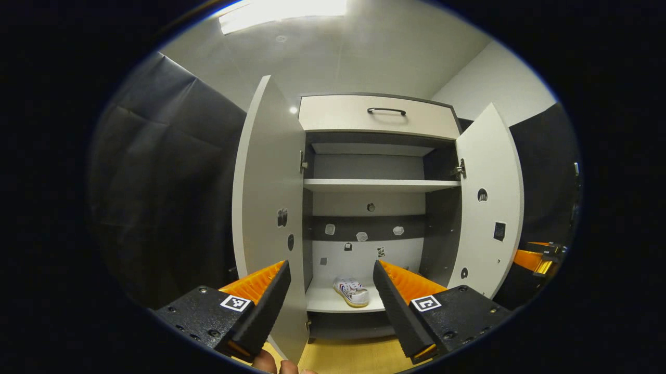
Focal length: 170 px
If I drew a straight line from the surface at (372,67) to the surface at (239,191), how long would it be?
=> 210.7 cm
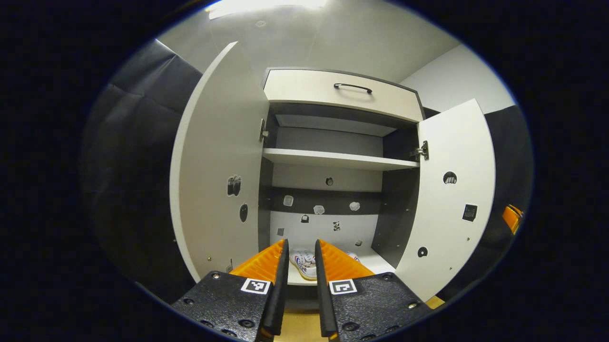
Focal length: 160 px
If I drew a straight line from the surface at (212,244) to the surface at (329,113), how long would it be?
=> 43.7 cm
